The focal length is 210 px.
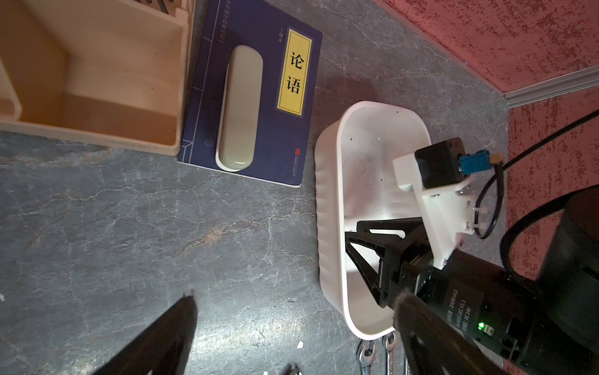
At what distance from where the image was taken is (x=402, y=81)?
36.5cm

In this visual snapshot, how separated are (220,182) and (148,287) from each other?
4.30 inches

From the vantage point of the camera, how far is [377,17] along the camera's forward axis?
13.32 inches

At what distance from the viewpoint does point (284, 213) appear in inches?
10.03

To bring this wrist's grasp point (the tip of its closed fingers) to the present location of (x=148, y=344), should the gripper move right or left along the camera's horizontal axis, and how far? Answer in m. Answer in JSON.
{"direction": "left", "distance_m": 0.048}

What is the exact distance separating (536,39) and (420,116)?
30.0 centimetres

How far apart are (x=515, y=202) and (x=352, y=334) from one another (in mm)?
624

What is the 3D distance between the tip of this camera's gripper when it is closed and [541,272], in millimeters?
150

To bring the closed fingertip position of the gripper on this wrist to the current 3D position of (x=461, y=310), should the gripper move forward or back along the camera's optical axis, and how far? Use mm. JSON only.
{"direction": "forward", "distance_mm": 63}

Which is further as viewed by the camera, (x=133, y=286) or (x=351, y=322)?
(x=351, y=322)

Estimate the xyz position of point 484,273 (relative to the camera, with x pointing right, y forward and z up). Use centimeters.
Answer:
(14.4, 16.1, -6.3)

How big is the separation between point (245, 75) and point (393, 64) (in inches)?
11.25

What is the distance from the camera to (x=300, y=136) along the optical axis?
9.91 inches

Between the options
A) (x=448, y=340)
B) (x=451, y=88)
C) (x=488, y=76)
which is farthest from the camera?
(x=488, y=76)

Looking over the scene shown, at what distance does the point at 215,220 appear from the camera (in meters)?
0.22

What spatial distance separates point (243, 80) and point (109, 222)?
0.16m

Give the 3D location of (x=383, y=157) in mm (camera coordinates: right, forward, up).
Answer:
(138, 334, 43)

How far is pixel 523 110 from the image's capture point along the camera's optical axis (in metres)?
0.59

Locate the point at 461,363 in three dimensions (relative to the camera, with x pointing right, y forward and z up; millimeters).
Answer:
(47, 59, -47)

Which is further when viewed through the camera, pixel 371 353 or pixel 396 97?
pixel 396 97

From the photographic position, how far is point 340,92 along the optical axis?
0.30 m

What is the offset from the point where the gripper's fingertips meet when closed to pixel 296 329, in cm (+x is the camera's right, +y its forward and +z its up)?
(-0.1, 16.4, -11.5)

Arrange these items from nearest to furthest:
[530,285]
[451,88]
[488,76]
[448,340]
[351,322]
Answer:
[448,340] → [530,285] → [351,322] → [451,88] → [488,76]

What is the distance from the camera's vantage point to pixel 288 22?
0.819 feet

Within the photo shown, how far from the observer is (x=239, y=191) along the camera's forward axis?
0.757 ft

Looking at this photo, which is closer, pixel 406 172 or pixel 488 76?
pixel 406 172

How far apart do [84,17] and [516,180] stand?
882 millimetres
